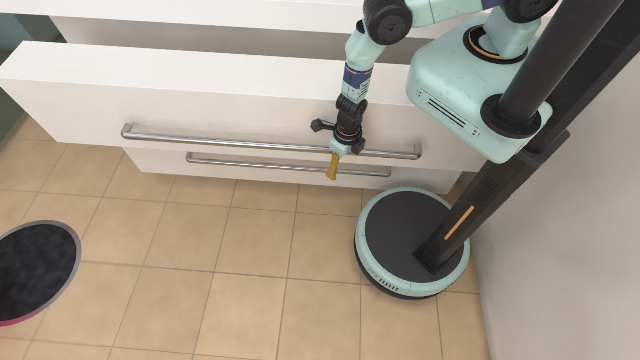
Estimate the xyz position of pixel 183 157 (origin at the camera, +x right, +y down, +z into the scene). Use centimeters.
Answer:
(-57.7, -9.5, 141.0)

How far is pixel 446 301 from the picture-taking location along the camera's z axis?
1.32 m

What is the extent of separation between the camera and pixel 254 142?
89.0 centimetres

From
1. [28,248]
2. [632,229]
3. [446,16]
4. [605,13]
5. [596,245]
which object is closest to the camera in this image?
[605,13]

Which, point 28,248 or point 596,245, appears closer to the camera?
point 596,245

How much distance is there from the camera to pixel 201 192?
1.56 m

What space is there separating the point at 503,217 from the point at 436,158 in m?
0.43

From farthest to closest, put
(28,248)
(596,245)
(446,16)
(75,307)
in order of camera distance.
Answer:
1. (28,248)
2. (75,307)
3. (596,245)
4. (446,16)

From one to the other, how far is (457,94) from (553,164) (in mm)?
598

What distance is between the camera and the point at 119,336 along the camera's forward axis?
4.046 ft

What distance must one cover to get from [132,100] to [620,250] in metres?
1.20

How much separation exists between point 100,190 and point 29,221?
30.2 cm

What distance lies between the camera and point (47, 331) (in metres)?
1.24

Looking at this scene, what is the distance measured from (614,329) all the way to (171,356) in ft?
4.27

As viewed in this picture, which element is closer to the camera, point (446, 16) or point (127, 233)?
point (446, 16)

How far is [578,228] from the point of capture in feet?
2.74

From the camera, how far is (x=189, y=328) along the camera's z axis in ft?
4.11

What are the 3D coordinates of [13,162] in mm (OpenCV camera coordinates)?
(-1507, -86, 1640)

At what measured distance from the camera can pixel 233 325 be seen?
1.26 metres

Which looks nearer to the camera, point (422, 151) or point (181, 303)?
point (422, 151)

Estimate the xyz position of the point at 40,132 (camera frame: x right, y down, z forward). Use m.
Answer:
(-1.461, -0.248, 1.743)

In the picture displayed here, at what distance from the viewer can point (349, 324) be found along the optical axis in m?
1.27

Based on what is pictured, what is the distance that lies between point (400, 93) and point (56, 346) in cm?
147.0
